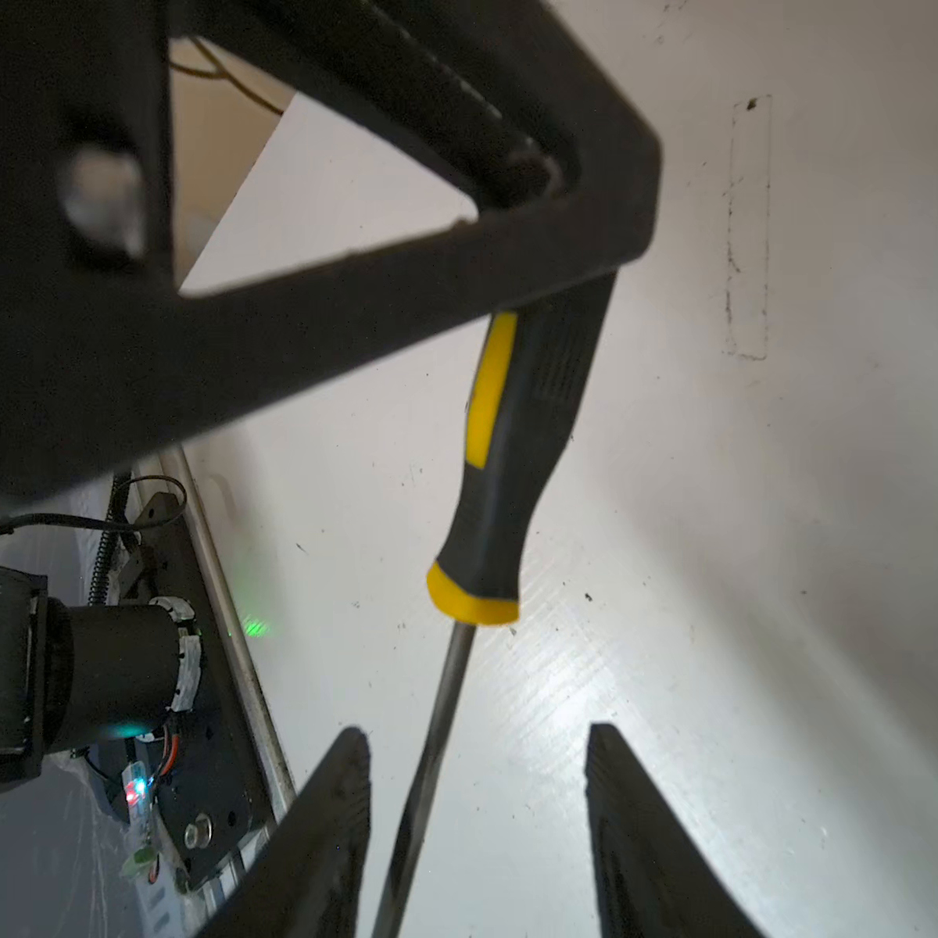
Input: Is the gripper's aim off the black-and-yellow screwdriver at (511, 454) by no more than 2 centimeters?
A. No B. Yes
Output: A
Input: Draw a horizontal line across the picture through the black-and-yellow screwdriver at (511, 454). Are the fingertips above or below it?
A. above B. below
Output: B
